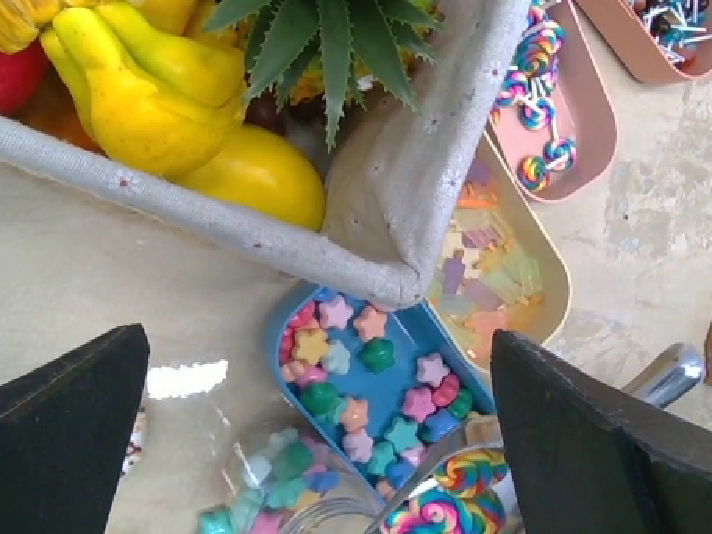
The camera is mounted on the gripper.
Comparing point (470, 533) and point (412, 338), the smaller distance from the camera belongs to point (470, 533).
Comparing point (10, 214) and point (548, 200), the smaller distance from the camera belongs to point (10, 214).
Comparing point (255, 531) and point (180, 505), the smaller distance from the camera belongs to point (255, 531).
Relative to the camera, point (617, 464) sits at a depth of 8.3 cm.
